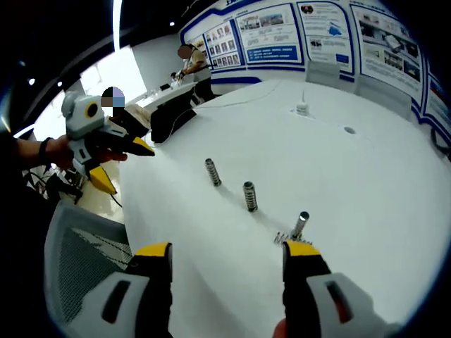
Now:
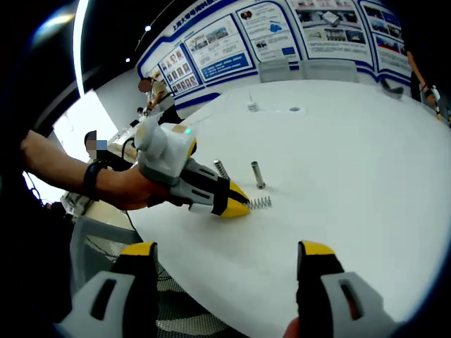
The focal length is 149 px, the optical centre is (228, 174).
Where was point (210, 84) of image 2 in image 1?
[252, 67]
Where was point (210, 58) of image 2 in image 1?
[258, 42]
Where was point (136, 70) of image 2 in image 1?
[179, 35]
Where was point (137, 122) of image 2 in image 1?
[168, 86]
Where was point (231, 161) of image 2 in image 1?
[263, 179]
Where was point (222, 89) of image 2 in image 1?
[264, 75]
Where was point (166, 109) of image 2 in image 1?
[201, 80]
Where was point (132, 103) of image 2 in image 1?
[167, 66]
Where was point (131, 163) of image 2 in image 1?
[148, 129]
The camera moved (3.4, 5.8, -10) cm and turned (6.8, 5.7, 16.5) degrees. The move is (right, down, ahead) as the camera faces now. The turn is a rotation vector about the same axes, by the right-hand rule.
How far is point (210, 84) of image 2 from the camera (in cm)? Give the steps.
Match in image 1: (252, 67)
Lens distortion: too large to triangulate
Depth by eye: about 251.6 cm
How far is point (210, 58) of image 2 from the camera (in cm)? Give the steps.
Match in image 1: (258, 42)
Lens distortion: too large to triangulate
Depth by eye: about 204.4 cm
